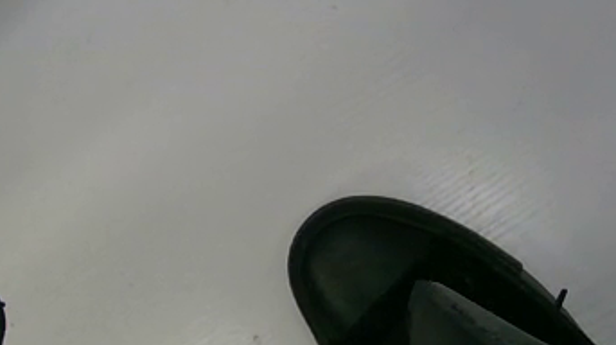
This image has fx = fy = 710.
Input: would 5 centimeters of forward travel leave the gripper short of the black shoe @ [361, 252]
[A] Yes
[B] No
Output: [A] Yes
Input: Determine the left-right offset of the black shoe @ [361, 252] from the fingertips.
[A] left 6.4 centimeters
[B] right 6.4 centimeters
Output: [B] right 6.4 centimeters
